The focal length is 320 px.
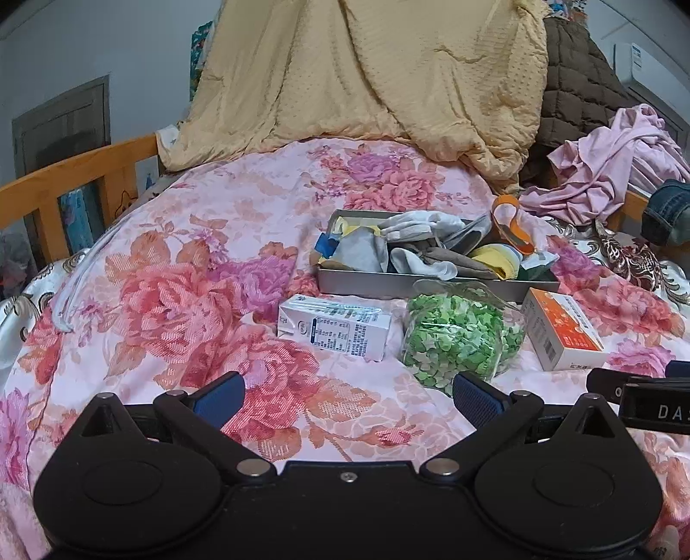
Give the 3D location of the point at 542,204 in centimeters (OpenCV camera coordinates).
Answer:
(45.0, -21.6, 63.4)

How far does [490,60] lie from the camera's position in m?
0.775

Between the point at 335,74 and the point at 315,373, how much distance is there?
0.961 meters

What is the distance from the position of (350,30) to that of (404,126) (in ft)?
1.535

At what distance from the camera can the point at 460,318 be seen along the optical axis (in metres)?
0.328

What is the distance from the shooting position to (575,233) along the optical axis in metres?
0.571

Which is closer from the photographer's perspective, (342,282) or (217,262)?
(217,262)

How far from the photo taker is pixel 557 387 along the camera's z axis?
0.922 ft

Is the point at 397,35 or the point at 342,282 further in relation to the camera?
the point at 397,35

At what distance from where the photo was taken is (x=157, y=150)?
64.9cm

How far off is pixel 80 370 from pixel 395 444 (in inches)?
10.41

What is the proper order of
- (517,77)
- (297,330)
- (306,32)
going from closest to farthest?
(297,330) < (517,77) < (306,32)

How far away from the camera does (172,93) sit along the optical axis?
3.432 feet

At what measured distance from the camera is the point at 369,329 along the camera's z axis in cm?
31.2

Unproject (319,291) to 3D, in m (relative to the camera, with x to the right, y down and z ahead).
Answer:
(-0.040, -0.008, 0.431)

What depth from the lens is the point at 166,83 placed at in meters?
1.019

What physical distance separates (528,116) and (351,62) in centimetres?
58.3

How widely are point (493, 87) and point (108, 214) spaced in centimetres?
109.0

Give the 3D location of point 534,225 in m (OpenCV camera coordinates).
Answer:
(0.381, -0.149, 0.576)

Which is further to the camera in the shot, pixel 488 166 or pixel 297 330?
pixel 488 166

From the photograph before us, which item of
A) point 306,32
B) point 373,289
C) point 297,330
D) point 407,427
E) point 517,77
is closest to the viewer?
point 407,427

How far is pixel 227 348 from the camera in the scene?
0.273m

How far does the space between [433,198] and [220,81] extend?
0.868m
